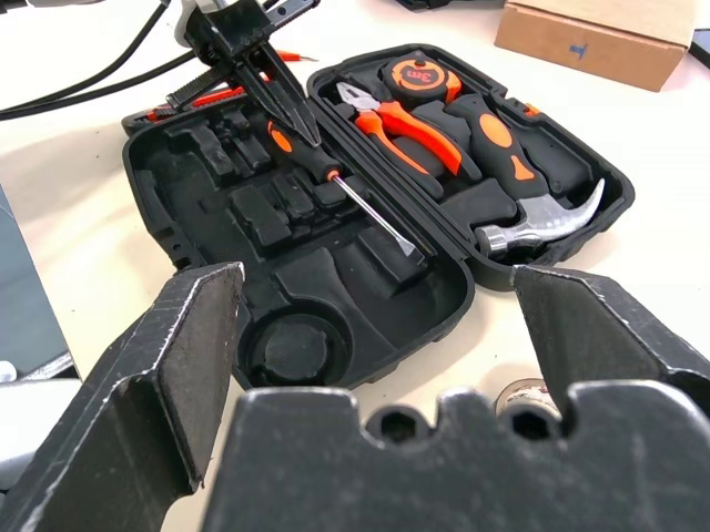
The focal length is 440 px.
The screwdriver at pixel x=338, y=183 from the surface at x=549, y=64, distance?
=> 11.7 inches
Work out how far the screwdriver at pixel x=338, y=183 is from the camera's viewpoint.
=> 11.4 inches
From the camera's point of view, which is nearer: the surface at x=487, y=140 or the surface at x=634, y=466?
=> The surface at x=634, y=466
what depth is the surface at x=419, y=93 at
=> 13.8 inches
